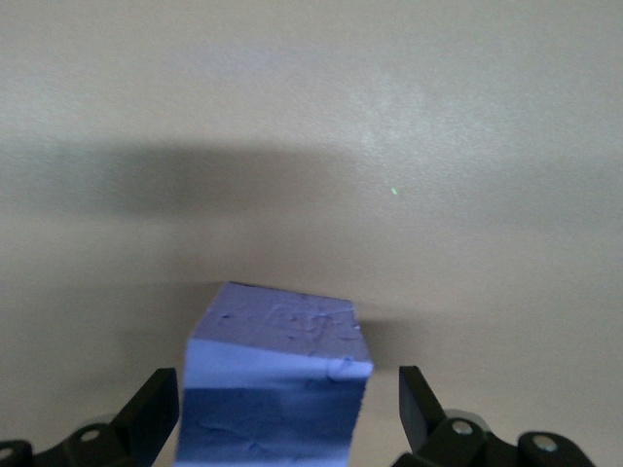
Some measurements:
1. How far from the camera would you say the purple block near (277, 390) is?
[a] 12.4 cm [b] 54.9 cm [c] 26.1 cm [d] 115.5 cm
[a]
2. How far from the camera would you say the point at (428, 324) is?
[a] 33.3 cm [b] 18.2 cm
[b]
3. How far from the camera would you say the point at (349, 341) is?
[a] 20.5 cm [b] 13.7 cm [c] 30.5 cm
[b]
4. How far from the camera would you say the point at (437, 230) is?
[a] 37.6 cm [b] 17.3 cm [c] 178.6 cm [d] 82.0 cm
[b]
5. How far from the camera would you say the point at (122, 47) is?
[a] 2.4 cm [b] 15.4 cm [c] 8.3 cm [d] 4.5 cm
[b]
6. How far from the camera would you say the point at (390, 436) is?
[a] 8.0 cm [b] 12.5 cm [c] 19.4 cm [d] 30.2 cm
[c]
